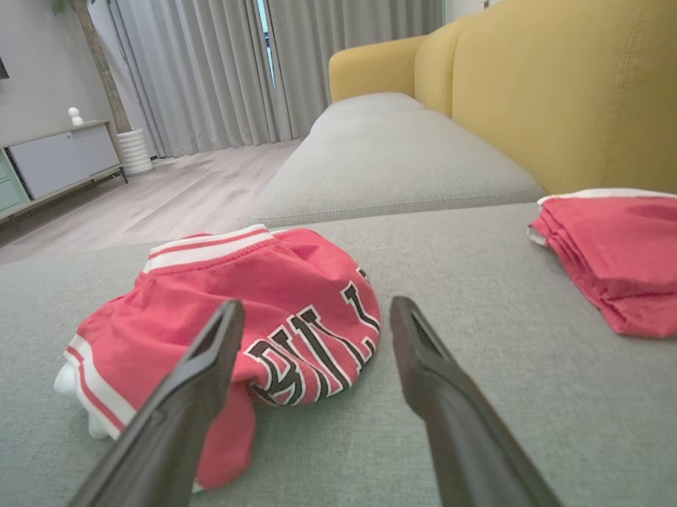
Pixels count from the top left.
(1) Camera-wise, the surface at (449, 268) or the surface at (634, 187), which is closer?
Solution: The surface at (449, 268).
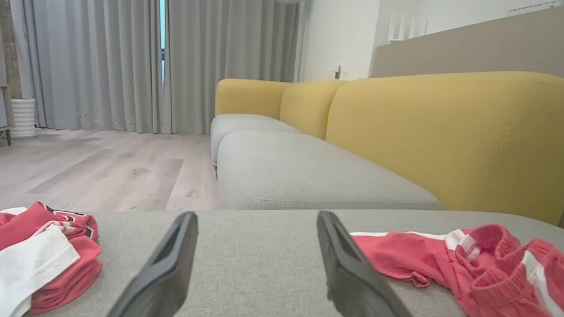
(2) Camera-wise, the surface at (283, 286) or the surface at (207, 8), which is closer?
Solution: The surface at (283, 286).
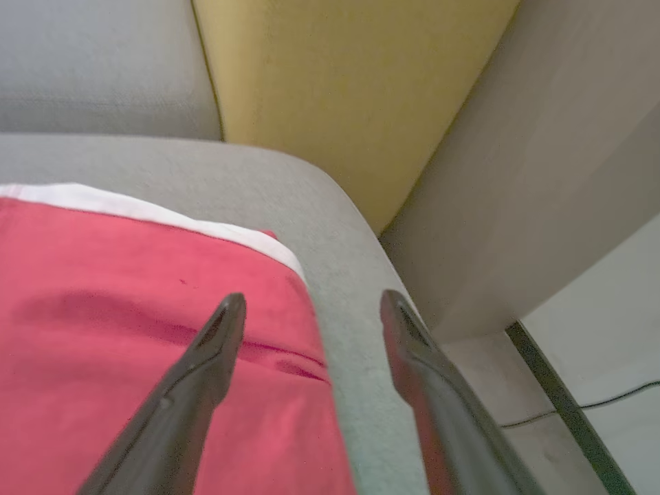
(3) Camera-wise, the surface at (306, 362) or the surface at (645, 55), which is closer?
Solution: The surface at (306, 362).
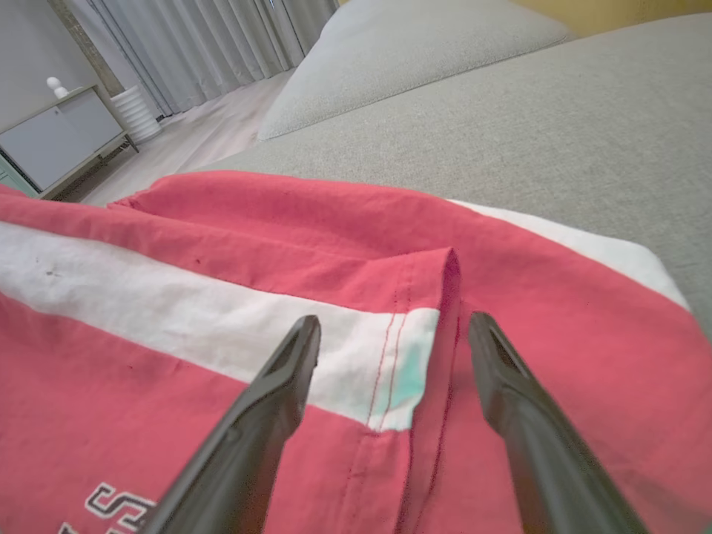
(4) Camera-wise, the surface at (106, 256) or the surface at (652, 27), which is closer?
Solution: The surface at (106, 256).
